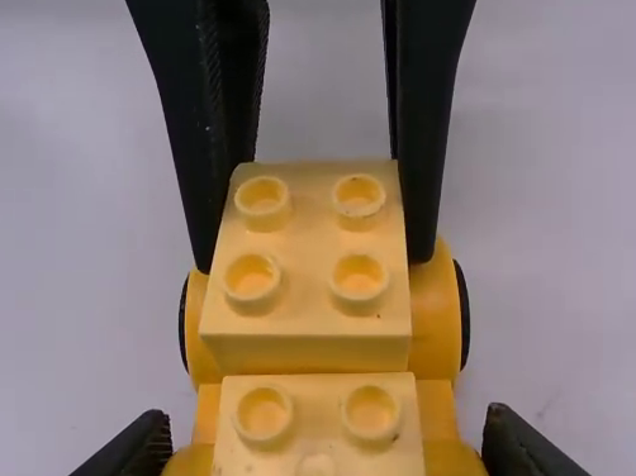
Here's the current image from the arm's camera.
- the pale yellow studded block @ (307,269) depth value: 0.080 metres.
- the spot at pixel (509,277)–the pale yellow studded block @ (307,269) distance: 0.078 metres.
- lens-to-spot at pixel (509,277) distance: 0.136 metres.
- estimated depth of the spot at pixel (214,86): 0.085 metres.
- estimated depth of the spot at pixel (33,320): 0.138 metres.
- point-to-point distance the spot at pixel (447,400)–the spot at pixel (33,320): 0.114 metres.
